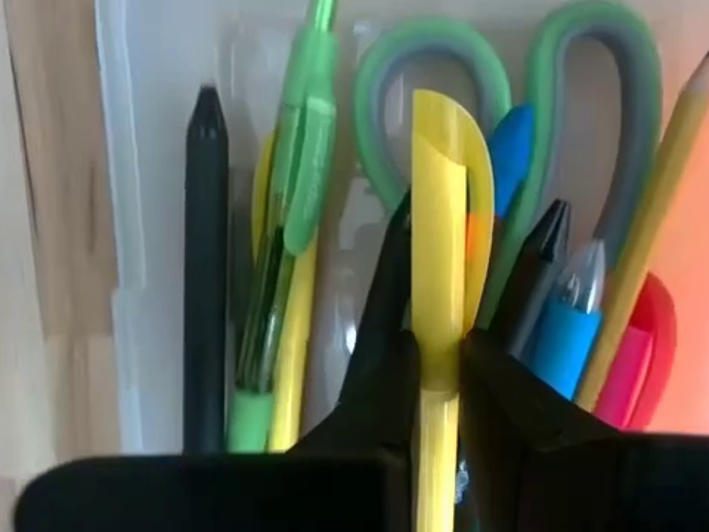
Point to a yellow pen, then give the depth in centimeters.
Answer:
[442,222], 9.3 centimeters

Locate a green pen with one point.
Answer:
(288, 192)

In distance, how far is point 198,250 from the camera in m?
0.114

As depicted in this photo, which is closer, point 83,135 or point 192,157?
point 192,157

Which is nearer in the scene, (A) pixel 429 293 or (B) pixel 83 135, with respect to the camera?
(A) pixel 429 293

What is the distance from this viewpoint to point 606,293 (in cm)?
11.0

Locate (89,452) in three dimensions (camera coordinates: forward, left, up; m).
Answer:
(0.155, 0.083, -0.059)

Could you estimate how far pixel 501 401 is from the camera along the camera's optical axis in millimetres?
68

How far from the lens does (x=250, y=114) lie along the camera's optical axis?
12.5cm

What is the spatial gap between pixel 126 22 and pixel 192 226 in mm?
62

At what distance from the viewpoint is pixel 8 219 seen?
5.68 inches

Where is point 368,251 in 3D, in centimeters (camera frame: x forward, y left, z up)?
(12.3, -0.4, 0.4)

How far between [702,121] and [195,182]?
117mm

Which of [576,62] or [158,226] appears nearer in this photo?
[576,62]

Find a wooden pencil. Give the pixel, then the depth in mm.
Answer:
(660,192), 106 mm

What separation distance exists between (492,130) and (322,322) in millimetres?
64

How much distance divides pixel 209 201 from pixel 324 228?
28 millimetres

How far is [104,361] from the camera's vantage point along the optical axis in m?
0.148

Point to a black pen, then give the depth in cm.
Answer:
[206, 251], 11.5 cm

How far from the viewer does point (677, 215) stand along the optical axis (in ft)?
0.356

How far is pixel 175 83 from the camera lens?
132 millimetres
